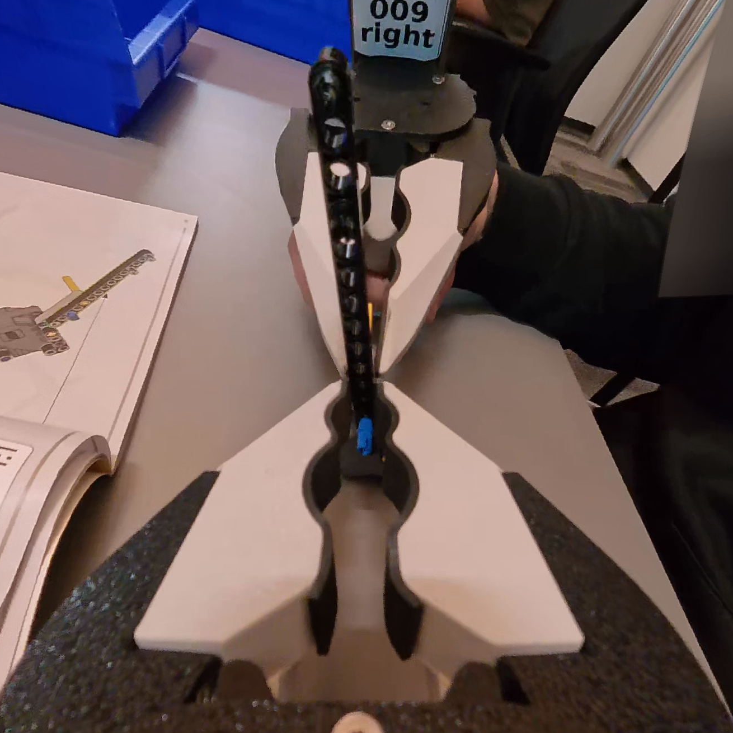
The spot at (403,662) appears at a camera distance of 16 centimeters.
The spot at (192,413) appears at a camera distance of 21 centimeters.
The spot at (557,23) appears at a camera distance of 115 centimeters.
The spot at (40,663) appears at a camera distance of 6 centimeters.
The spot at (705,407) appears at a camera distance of 30 centimeters.
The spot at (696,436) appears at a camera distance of 29 centimeters.
